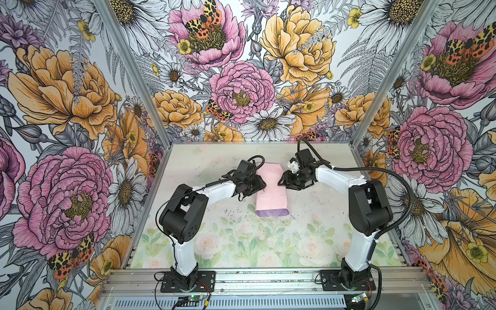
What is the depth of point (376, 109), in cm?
107.0
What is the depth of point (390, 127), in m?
0.972
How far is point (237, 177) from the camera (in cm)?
77.6
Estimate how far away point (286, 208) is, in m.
0.866
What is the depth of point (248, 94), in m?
1.034
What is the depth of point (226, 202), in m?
0.981
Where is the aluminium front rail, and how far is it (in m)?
(405, 293), 0.767 m
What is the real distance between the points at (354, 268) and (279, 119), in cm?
81.2
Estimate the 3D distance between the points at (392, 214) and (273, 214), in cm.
50.3
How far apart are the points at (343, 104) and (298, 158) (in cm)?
50.4
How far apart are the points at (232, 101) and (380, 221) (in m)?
0.859
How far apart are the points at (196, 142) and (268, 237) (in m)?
0.769
